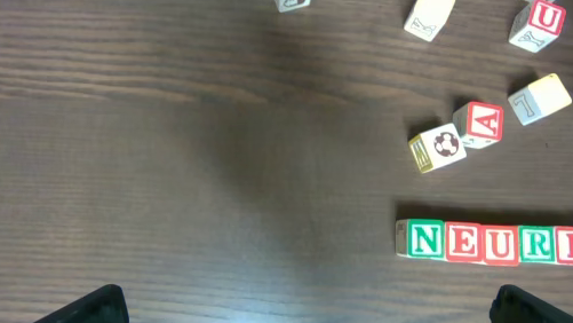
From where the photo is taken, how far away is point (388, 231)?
1.010ft

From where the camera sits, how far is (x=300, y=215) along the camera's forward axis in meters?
0.309

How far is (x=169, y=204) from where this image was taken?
0.310m

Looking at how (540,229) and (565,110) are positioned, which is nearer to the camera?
(540,229)

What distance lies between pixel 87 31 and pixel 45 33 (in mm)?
36

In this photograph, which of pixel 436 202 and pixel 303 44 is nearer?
pixel 436 202

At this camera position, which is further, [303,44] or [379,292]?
[303,44]

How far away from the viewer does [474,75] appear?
13.35 inches

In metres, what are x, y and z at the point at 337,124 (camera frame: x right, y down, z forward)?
(0.046, -0.032, 0.326)

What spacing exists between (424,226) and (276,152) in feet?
0.442

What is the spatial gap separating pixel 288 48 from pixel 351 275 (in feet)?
0.675

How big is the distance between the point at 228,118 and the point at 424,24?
19.2 cm

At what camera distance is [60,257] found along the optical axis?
0.300 m

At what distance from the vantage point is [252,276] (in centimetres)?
29.9

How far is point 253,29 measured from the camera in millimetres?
343

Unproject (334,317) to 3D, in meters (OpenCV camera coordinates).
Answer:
(0.039, 0.126, 0.293)

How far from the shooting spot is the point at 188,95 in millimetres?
329

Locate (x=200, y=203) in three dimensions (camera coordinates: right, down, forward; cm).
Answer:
(-7.0, 3.5, 31.0)

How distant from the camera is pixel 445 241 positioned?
27.7 centimetres

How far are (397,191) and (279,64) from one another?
153 mm

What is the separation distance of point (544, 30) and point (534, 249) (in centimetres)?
19.0
